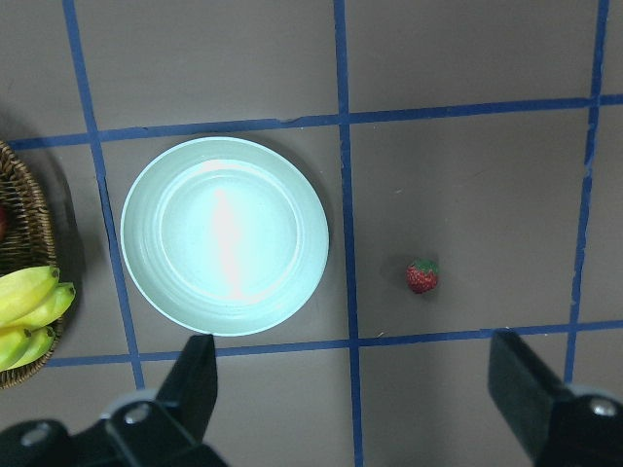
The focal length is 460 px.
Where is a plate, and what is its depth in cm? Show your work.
Location: (226, 233)
Opposite edges: (121, 236), (327, 236)
Span in the image = 327 - 121 = 206 px
True span ≈ 19.6 cm
Depth = focal length × true span / span in the image = 460 × 19.6 / 206 = 43.8 cm
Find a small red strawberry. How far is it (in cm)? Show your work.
Location: (422, 271)
Opposite edges: (421, 259), (421, 293)
Span in the image = 293 - 259 = 34 px
True span ≈ 3.4 cm
Depth = focal length × true span / span in the image = 460 × 3.4 / 34 = 46.0 cm
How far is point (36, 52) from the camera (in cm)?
41.0
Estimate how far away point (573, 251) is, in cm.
47.1
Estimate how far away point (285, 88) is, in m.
0.422
